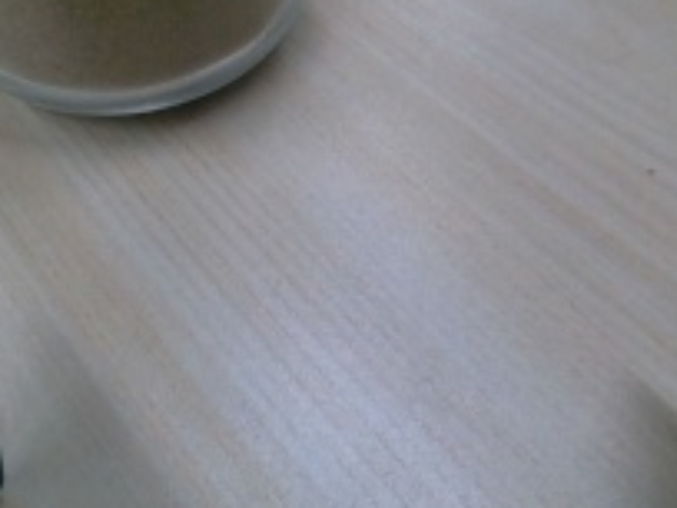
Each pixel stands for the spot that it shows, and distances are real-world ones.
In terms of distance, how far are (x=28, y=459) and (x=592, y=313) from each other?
0.12 metres

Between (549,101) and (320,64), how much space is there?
57mm

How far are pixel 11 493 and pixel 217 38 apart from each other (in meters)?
0.10

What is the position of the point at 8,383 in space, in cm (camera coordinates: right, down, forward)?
(-6.5, 2.5, 13.5)

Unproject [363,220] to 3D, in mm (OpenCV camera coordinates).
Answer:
(5, -7, 161)

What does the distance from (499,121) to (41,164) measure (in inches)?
4.25

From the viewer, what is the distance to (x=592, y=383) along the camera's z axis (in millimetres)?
146

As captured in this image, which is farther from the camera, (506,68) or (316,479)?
(506,68)

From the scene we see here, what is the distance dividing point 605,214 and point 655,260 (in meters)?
0.01

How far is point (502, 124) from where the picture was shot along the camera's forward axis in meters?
0.18

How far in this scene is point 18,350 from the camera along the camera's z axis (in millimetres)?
138

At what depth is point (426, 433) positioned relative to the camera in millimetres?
137

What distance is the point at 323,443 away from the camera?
0.13 m

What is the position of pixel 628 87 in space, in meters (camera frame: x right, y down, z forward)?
(0.071, -0.041, 0.188)

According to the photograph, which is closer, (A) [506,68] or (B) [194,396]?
(B) [194,396]

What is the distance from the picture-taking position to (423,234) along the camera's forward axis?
161 mm

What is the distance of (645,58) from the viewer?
19.4cm

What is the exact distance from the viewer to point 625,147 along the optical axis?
178 mm

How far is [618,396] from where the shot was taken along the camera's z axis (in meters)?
0.14

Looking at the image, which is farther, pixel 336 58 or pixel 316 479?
pixel 336 58

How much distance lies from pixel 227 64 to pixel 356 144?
3.5 cm
